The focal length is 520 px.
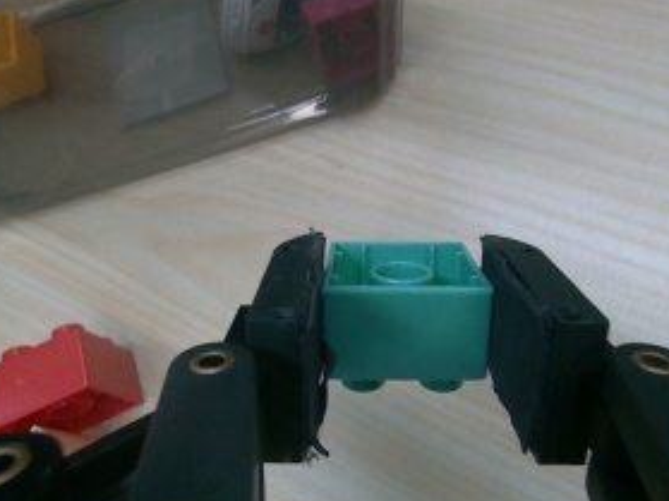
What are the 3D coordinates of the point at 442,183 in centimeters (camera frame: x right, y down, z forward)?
(4.0, -2.5, 19.2)

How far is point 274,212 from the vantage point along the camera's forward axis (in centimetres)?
19.9

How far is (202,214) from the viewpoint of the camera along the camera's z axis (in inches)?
8.00

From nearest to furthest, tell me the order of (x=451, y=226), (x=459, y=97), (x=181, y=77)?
(x=451, y=226)
(x=459, y=97)
(x=181, y=77)

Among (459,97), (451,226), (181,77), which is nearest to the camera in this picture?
(451,226)

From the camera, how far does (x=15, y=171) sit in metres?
0.224

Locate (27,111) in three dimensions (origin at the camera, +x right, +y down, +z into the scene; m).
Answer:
(-0.138, -0.063, 0.239)

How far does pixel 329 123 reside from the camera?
0.212 m

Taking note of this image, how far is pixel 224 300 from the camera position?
18.6cm

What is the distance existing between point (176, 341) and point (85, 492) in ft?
0.402

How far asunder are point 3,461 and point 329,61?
159 millimetres

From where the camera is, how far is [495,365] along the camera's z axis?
0.285ft

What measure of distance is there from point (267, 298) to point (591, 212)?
143 millimetres

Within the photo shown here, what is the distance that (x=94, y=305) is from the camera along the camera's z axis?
0.194 m

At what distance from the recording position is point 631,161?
0.183 meters

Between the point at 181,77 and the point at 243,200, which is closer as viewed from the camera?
the point at 243,200

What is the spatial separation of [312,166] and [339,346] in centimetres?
12.6

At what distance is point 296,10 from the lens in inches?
8.26

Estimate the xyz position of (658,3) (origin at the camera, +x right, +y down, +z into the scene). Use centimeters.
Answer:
(13.7, -10.5, 21.1)

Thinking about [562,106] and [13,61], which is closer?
[562,106]

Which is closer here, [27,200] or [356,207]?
[356,207]

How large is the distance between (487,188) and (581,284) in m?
0.047
